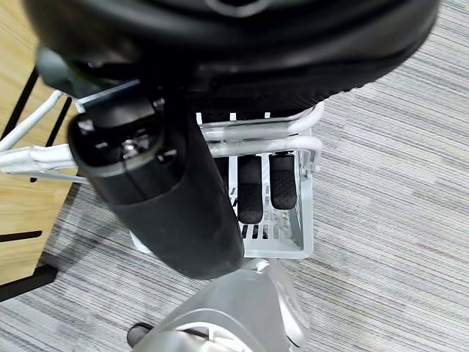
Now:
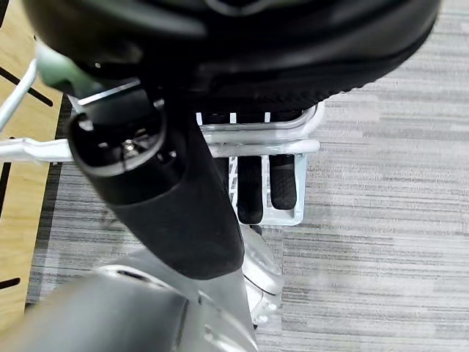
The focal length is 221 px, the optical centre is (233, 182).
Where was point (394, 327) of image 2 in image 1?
out of view
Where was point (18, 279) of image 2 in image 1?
[41, 232]
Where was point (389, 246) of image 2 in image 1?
[399, 312]
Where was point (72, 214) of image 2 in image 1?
hidden
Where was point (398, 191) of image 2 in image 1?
[427, 261]
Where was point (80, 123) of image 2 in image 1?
on the gripper
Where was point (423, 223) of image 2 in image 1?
[440, 300]
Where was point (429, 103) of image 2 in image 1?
out of view
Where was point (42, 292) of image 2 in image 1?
[57, 245]
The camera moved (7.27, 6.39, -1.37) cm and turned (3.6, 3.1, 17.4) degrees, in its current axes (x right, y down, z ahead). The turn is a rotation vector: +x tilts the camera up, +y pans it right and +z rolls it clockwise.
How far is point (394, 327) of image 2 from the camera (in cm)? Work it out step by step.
In image 1: out of view, so can't triangulate
Depth by eye ≈ 57.9 cm
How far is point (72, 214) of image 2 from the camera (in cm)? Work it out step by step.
In image 1: hidden, so can't triangulate
Depth by eye ≈ 65.9 cm
